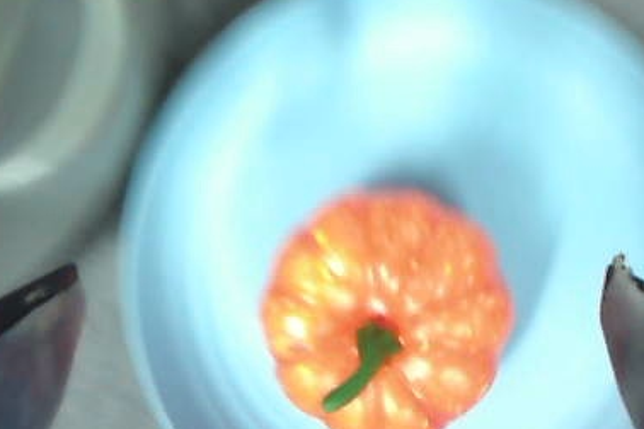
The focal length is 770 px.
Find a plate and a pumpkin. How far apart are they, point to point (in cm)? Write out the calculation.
Plate: at (467, 72), depth: about 28.3 cm
Pumpkin: at (384, 310), depth: about 22.3 cm
Gap across the image: about 8.2 cm
Depth gap = 28.3 - 22.3 = 6.0 cm
Distance = sqrt(gap across the image^2 + depth gap^2) = sqrt(8.2^2 + 6.0^2) = 10.2 cm
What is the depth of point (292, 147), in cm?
29.0
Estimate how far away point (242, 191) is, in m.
0.289
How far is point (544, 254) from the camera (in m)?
0.272
